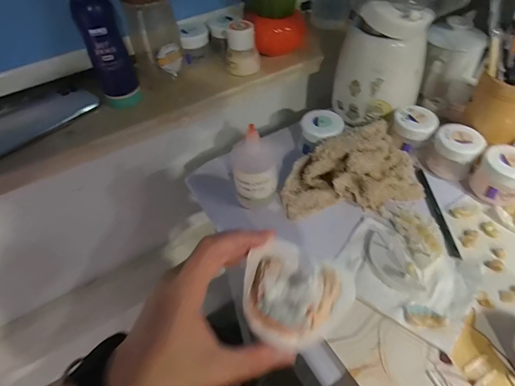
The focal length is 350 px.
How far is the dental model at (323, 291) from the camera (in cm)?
24.8
